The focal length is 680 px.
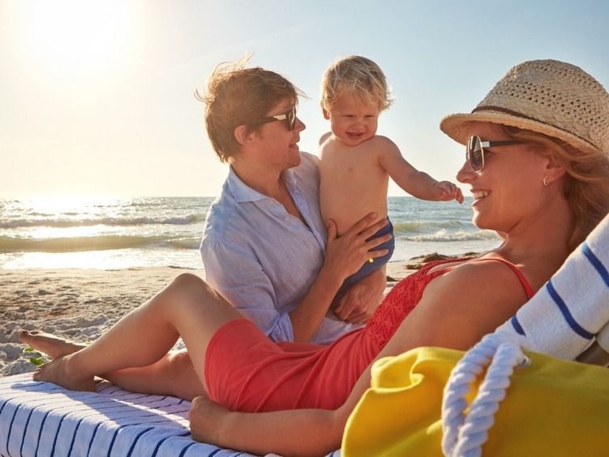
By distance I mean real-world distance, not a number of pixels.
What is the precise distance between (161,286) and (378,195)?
6.89 metres

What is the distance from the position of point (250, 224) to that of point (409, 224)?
75.9ft

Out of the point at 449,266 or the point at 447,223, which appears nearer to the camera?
the point at 449,266

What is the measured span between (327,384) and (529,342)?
93 centimetres

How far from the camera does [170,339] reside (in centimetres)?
284

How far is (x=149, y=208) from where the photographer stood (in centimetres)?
3526

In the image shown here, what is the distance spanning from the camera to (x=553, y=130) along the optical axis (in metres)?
2.11

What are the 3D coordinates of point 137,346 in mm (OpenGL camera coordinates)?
(-702, -494, -2867)

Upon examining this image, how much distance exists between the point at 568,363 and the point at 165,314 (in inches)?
70.2

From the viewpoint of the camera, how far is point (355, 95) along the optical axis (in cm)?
385

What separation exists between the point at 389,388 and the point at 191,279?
5.03ft

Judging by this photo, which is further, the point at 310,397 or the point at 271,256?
the point at 271,256

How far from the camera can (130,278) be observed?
11621 millimetres

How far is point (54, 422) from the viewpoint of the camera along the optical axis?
2595 millimetres

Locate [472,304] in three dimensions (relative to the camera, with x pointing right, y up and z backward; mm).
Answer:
(456, -207, -1868)

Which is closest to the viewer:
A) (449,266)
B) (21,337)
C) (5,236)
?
(449,266)

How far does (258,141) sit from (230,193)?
31cm

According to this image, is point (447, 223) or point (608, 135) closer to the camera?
point (608, 135)

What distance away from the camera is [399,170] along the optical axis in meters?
3.97

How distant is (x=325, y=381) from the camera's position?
234 cm

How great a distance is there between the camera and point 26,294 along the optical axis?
933 centimetres

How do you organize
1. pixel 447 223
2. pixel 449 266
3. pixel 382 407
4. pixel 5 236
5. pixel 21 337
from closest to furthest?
pixel 382 407
pixel 449 266
pixel 21 337
pixel 5 236
pixel 447 223

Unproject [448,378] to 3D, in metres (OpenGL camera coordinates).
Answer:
(0.27, -0.28, -1.29)
